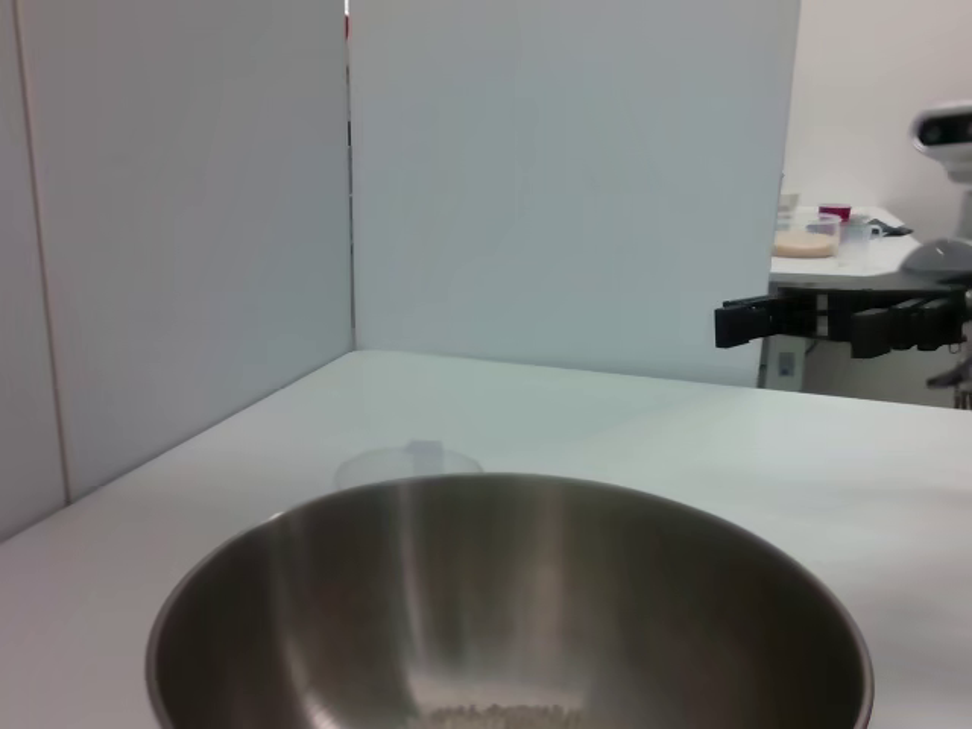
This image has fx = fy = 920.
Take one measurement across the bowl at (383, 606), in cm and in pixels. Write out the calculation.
True span ≈ 22.0 cm
Edge pixels: (167, 601), (837, 601)
Span in pixels = 837 - 167 = 670 px
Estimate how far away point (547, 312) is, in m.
0.87
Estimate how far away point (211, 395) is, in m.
0.71
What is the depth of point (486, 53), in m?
0.81
